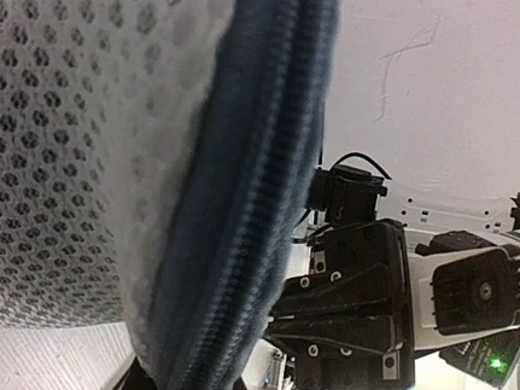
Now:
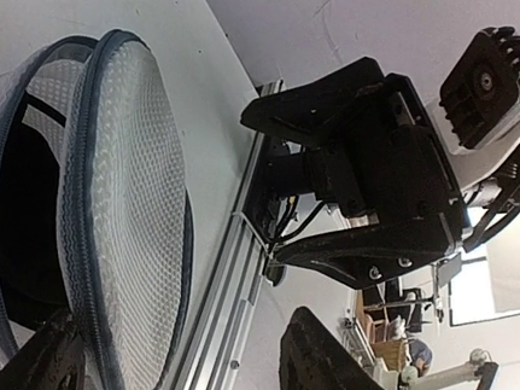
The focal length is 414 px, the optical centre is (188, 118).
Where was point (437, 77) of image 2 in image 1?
[457, 161]
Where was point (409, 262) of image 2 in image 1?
moved
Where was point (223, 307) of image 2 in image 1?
hidden
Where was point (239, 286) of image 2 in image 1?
hidden
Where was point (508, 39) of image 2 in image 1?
moved
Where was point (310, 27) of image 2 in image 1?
[374, 66]
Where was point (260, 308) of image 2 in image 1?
hidden
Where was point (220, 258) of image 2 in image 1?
hidden
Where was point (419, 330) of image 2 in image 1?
out of view
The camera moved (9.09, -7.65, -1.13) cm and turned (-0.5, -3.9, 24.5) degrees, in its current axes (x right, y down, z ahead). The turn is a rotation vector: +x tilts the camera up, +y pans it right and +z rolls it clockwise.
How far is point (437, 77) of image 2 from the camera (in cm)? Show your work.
Match in image 1: (457, 161)
Lens distortion: too large to triangulate
Depth by eye ≈ 61.2 cm
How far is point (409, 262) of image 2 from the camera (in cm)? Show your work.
Match in image 1: it moved, so can't triangulate
Depth by eye ≈ 17.0 cm
